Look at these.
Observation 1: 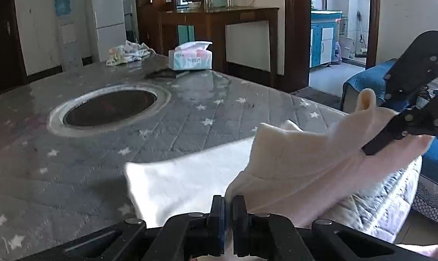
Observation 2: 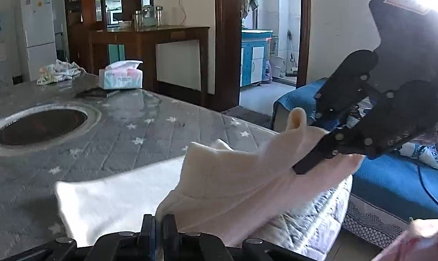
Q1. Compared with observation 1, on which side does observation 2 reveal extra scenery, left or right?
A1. right

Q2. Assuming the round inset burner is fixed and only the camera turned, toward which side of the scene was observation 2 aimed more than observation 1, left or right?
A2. right

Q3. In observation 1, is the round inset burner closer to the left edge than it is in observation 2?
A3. no

